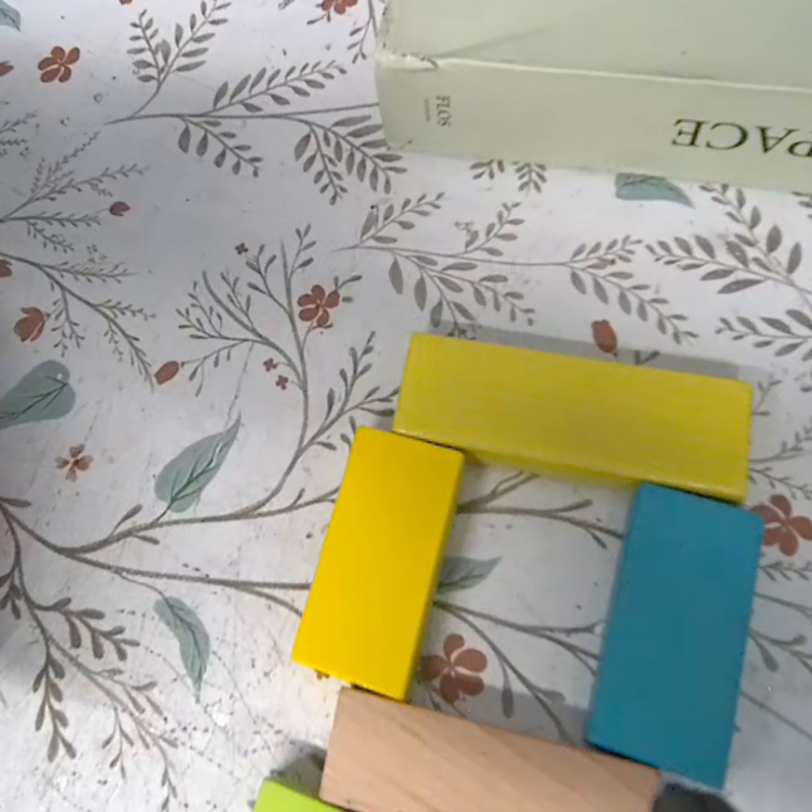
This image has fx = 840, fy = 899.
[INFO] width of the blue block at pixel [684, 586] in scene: 3 centimetres
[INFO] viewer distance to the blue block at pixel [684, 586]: 20 centimetres
